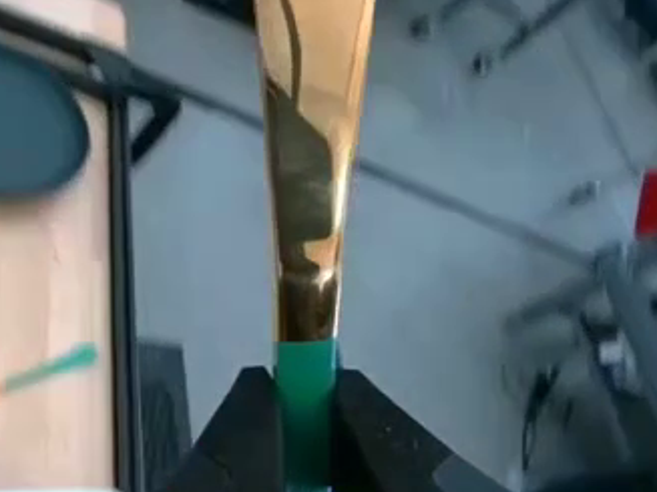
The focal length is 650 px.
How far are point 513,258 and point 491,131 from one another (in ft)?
3.042

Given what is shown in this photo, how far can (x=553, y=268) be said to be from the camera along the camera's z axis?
358.6 cm

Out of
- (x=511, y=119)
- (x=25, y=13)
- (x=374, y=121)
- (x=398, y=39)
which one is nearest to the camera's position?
(x=25, y=13)

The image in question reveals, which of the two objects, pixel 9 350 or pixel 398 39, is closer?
pixel 9 350

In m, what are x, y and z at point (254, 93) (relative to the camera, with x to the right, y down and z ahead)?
(-0.302, -0.602, 2.608)

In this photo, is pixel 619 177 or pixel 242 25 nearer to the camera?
pixel 242 25

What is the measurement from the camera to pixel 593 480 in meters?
2.244

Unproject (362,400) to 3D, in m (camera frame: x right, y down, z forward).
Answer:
(0.005, 0.022, 0.095)

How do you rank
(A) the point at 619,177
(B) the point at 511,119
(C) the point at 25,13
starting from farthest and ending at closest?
1. (A) the point at 619,177
2. (B) the point at 511,119
3. (C) the point at 25,13

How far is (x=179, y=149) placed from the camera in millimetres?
2151

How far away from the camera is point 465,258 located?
303.8cm

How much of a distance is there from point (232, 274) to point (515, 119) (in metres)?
2.806

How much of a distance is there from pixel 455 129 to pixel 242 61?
1.421 m

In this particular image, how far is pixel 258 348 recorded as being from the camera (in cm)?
192.9

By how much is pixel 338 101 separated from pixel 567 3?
4507mm

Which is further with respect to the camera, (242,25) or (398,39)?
(398,39)

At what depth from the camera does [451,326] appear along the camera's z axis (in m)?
2.691

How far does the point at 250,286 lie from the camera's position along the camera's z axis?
2.044 meters

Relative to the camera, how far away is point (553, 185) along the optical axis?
4137 millimetres

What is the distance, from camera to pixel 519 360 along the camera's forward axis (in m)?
2.911

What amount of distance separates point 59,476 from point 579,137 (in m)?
4.778

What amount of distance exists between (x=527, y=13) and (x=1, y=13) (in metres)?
4.163

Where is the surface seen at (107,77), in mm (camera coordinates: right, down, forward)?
(-270, -206, 777)
